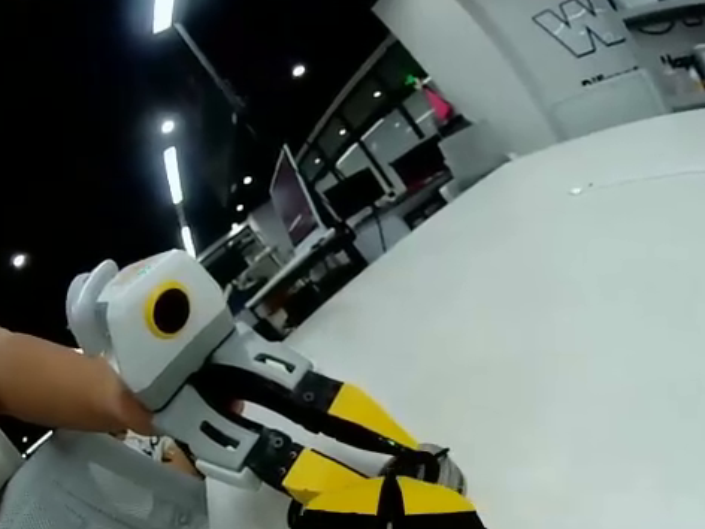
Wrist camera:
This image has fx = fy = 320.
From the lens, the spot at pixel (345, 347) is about 36 centimeters away.
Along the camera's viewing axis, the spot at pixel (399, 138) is 367 centimeters out.
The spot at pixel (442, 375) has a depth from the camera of 20 centimeters.
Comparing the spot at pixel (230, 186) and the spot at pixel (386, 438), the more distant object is the spot at pixel (230, 186).
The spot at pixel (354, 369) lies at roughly 29 centimeters from the camera.
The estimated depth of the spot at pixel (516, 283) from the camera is 25 centimeters.
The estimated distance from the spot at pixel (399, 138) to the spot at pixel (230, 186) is 323 centimeters.
